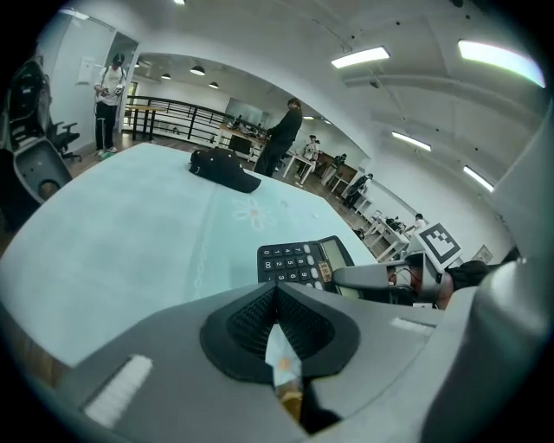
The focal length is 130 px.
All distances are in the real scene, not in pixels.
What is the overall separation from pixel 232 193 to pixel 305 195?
49.5 centimetres

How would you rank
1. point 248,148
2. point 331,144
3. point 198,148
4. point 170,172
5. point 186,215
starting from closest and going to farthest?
point 186,215, point 170,172, point 198,148, point 248,148, point 331,144

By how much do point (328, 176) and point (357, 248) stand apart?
17.943 feet

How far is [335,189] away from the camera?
230.11 inches

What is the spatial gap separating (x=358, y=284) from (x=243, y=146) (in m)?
4.084

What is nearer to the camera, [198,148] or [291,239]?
[291,239]

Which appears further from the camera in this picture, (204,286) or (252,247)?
(252,247)

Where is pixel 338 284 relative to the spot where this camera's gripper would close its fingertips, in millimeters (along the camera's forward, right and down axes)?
(42, 72, 32)

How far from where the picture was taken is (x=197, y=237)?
253 mm

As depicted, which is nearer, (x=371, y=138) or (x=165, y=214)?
(x=165, y=214)

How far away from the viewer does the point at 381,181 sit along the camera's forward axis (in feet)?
13.548

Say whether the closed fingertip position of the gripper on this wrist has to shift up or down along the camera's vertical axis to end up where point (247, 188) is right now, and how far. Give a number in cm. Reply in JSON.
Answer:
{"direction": "up", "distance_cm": 17.2}

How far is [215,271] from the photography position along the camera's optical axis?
21.9 centimetres

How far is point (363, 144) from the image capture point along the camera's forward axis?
152.35 inches

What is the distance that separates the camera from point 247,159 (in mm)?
3378

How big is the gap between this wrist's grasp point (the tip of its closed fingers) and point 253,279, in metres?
0.158

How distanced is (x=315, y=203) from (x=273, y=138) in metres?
1.799

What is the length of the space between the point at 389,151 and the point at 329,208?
5530 mm

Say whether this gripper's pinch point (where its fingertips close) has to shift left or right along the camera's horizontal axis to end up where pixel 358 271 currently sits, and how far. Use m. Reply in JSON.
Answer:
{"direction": "right", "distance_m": 0.098}

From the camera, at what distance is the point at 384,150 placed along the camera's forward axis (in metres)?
3.903

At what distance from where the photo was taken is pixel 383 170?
4.044 m

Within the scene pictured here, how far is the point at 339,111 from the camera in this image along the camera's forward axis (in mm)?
3010

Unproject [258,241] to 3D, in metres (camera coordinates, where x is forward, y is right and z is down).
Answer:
(0.330, -0.048, 0.059)

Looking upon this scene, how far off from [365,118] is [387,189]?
261.7 cm

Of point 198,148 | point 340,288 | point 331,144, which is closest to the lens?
point 340,288

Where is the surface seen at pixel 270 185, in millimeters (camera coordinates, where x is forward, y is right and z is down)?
(671, -33, -176)

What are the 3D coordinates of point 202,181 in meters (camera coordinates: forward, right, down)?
(0.418, -0.265, -0.135)
